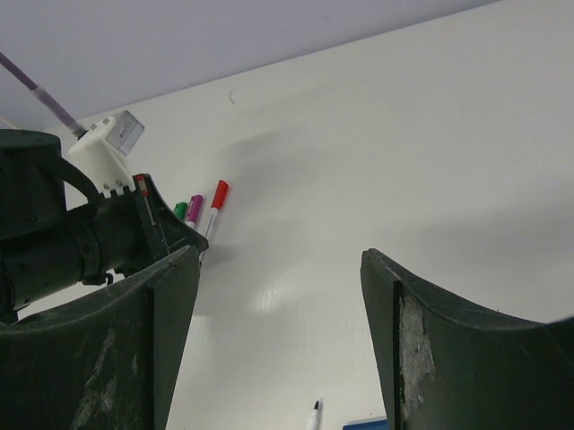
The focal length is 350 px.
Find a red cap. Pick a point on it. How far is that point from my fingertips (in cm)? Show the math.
Where the fingertips would meet: at (286, 252), depth ≈ 14.9 cm
Red cap: at (221, 192), depth ≈ 45.6 cm
Ahead = object depth − fingertip depth = 45.6 − 14.9 = 30.7 cm
Right of the fingertips ≈ -9.0 cm
Down from the fingertips ≈ -4.3 cm
Straight-line distance = √(ahead² + right² + down²) = √(30.7² + (-9.0)² + (-4.3)²) = 32.3 cm
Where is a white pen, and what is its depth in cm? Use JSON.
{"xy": [316, 409], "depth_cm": 29.6}
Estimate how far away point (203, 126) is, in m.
0.56
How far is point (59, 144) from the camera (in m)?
0.24
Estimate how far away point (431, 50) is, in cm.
46.3
